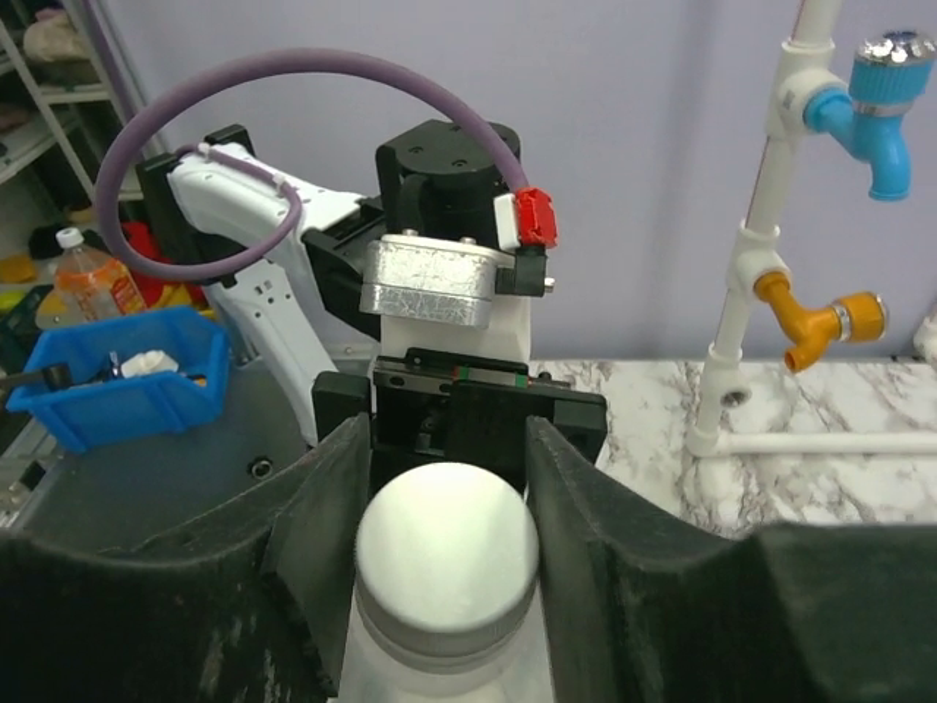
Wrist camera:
Distance (the bottle at pixel (447, 629), the white cap at pixel (447, 552)): 0.014 m
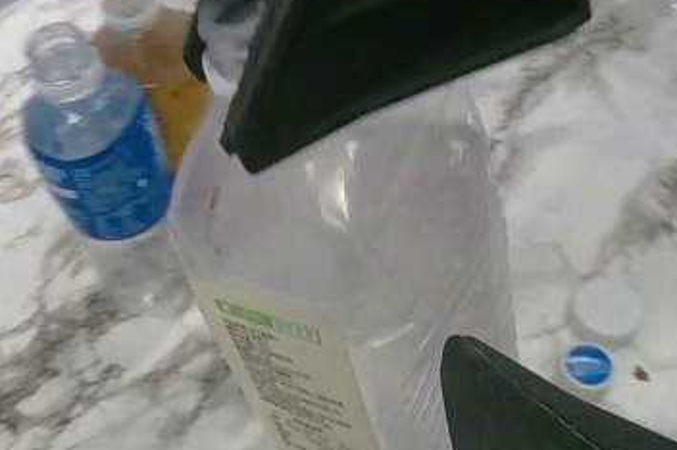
Distance (the white cap at pixel (604, 314), the blue-labelled bottle at pixel (87, 122)): 0.311 m
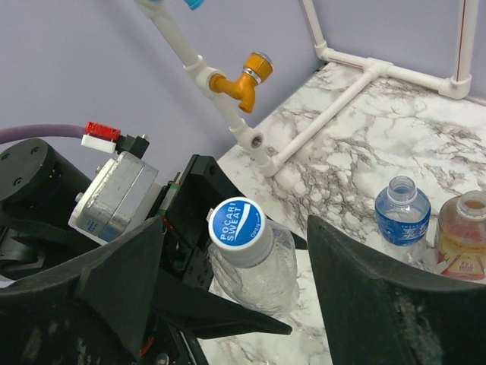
Distance (the white cap at pixel (240, 232), the blue-labelled bottle at pixel (402, 205)): 0.260 m
